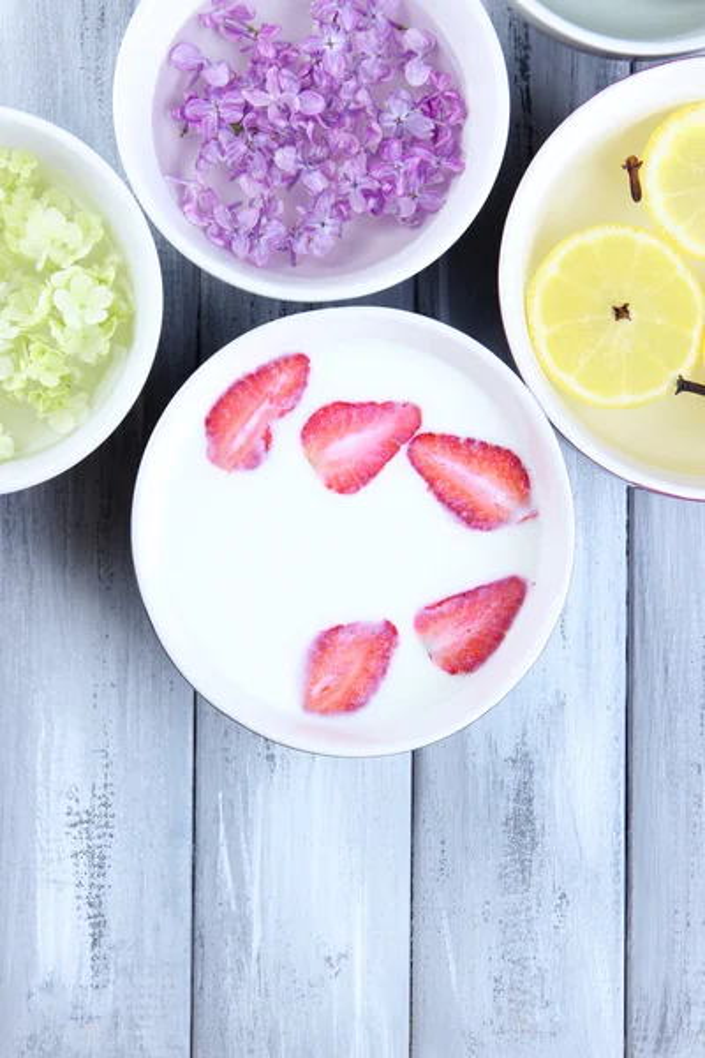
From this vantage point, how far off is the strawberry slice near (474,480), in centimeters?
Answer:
Its depth is about 55.5 centimeters.
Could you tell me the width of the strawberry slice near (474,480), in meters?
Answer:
Roughly 0.025 meters.
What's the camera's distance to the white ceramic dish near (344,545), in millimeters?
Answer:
555 millimeters or so.
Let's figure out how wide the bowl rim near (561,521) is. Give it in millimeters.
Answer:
Around 137 millimeters across.
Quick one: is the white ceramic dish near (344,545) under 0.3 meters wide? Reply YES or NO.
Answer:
YES
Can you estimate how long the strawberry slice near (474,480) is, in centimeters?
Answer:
4.5 centimeters.
